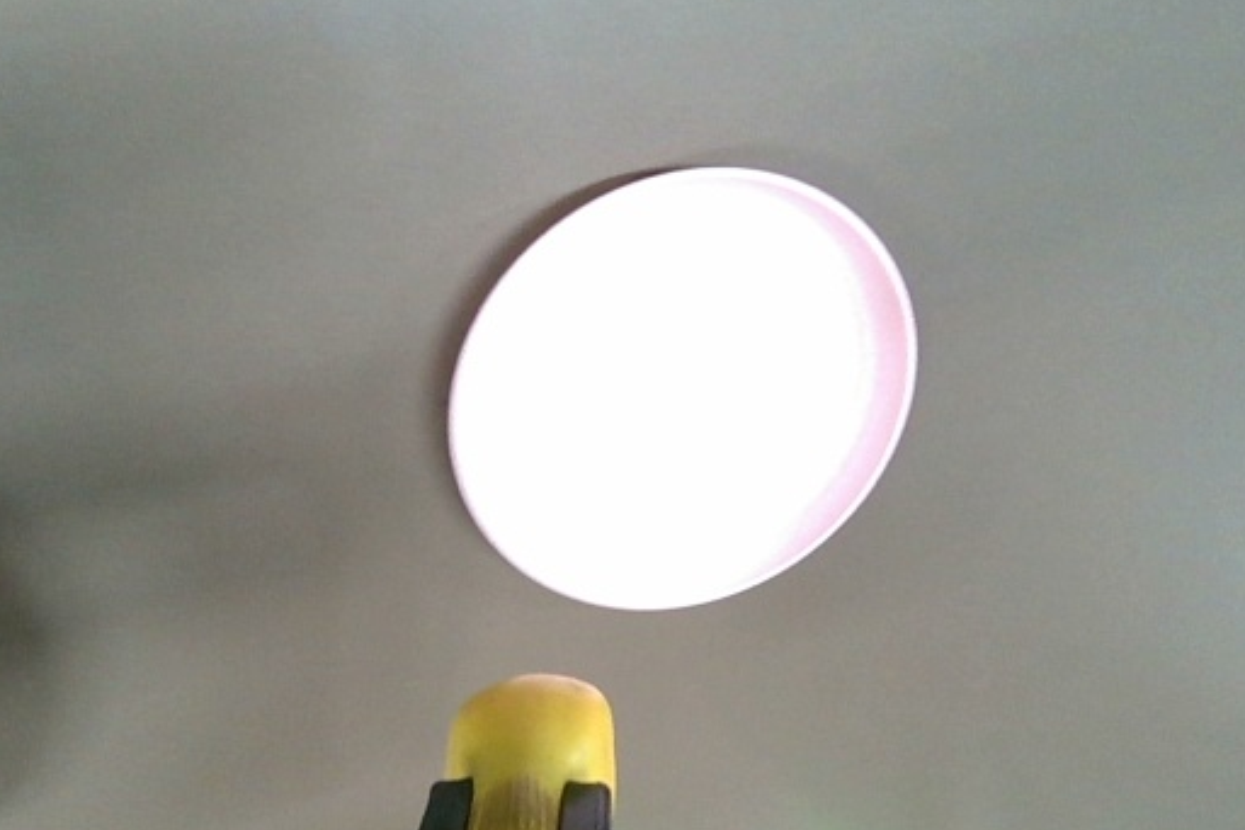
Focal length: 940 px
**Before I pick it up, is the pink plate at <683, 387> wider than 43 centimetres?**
No

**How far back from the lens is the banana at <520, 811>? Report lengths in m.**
The banana at <520, 811> sits about 0.140 metres away.

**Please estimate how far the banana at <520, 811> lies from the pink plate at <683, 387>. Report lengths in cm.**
It's about 28.0 centimetres.

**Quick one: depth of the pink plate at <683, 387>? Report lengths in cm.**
It's 39.8 centimetres away.

